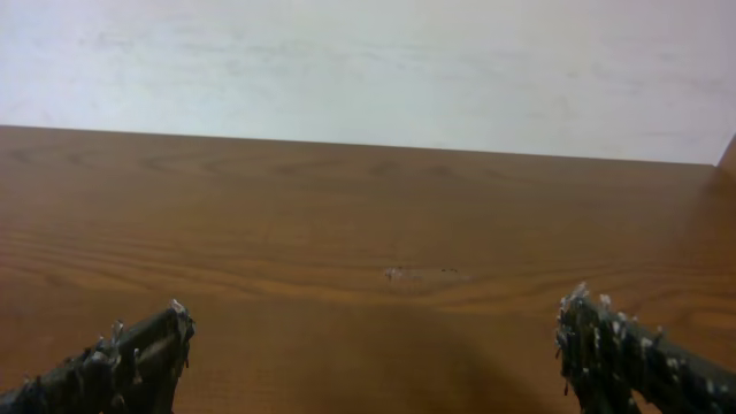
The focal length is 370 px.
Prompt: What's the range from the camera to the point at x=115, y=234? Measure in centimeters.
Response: Around 39.0 cm.

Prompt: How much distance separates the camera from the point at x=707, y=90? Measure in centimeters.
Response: Looks like 54.8 cm.

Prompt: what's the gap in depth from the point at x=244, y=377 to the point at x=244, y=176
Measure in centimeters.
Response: The point at x=244, y=176 is farther by 24.8 cm.

